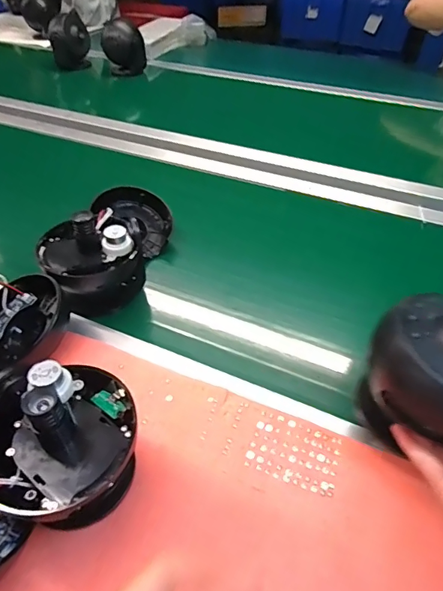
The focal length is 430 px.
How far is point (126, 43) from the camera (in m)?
1.123
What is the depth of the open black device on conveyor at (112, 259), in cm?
56.3
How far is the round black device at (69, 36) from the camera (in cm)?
122.1
